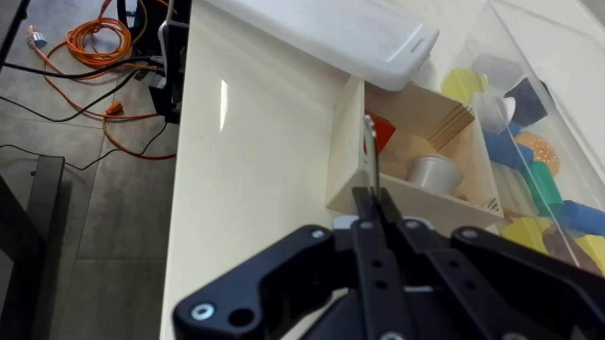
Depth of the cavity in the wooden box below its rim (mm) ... 60 mm
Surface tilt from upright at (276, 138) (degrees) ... 90 deg
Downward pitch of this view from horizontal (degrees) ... 51 deg
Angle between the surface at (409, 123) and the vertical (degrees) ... 1 deg
